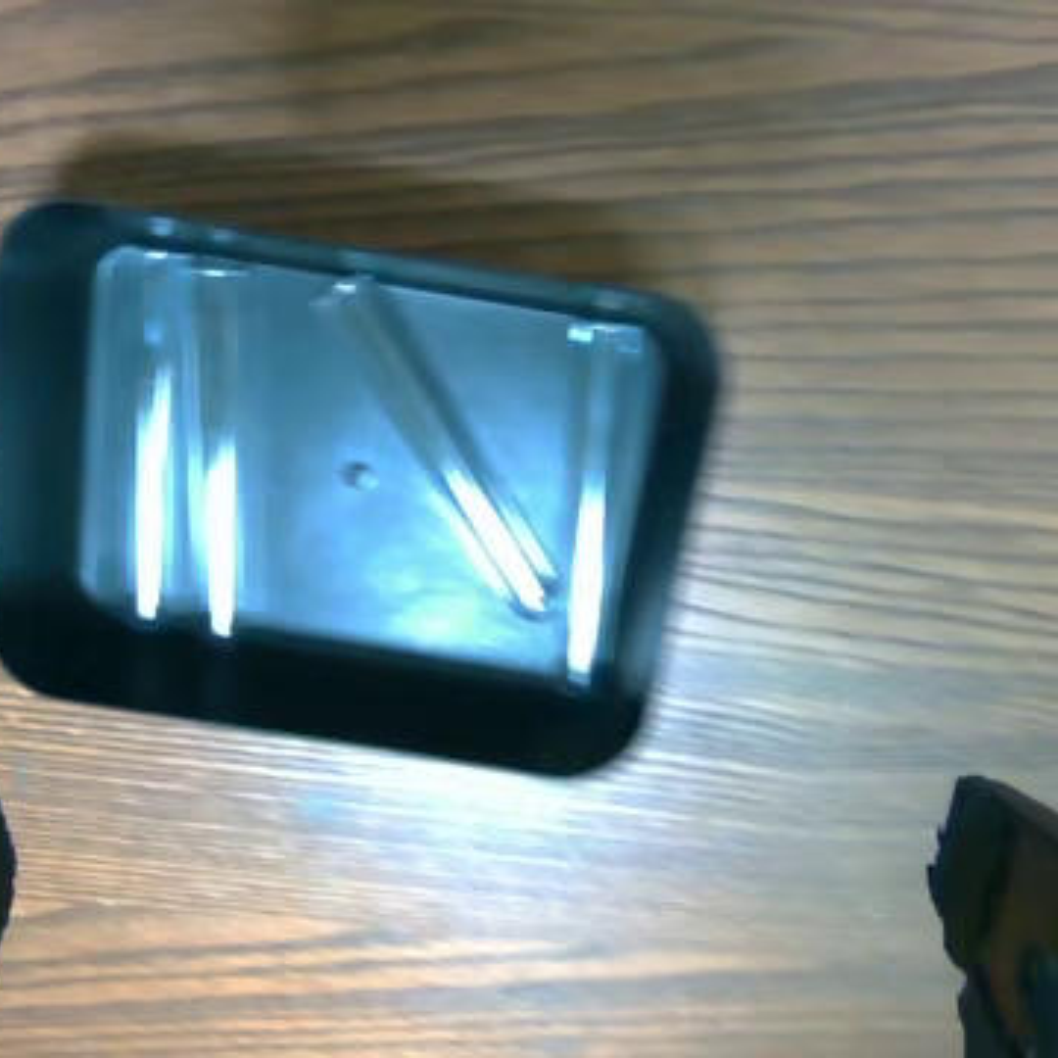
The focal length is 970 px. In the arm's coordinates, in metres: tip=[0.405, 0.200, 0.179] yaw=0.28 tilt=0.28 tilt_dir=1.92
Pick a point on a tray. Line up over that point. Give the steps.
Tray: pixel (42, 618)
Spot straight below the gripper: (492, 504)
Error right in the image ≈ -0.131 m
Error up in the image ≈ -0.034 m
Image right, in the arm's axes = (cos(yaw), sin(yaw)) = (cos(0.28), sin(0.28)) = (0.961, 0.276)
Image up, in the arm's axes = (-sin(yaw), cos(yaw)) = (-0.276, 0.961)
Move = error right × image right + error up × image up = -0.131 × (0.961, 0.276) + (-0.034) × (-0.276, 0.961) = (-0.117, -0.069) m
Goal = tip + move = (0.405, 0.200) + (-0.117, -0.069) = (0.288, 0.131) m
Distance to move = √((-0.117)² + (-0.069)²) = 0.136 m
Lined up before moving (within 0.02 m)? 0.136 ≥ 0.02, so no
